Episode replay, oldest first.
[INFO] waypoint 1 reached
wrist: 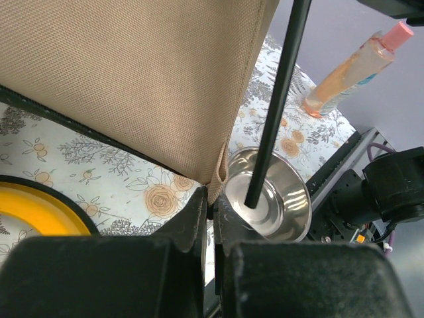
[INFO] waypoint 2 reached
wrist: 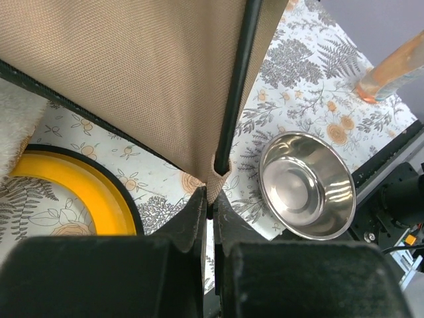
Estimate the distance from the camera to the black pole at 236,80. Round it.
About 0.10 m
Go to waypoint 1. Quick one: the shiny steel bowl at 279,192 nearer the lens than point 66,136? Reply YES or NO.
NO
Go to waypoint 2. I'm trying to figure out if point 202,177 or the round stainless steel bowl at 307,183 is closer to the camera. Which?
Point 202,177
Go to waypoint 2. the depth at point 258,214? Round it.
About 0.32 m
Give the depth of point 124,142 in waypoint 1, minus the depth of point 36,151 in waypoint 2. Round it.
-0.13 m
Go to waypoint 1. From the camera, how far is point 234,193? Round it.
About 0.36 m
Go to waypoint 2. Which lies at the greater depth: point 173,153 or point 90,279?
Point 173,153
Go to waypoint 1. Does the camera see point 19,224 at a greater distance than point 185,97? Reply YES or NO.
YES
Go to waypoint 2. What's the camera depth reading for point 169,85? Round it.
About 0.11 m
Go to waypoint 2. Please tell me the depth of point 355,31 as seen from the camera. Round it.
About 0.60 m
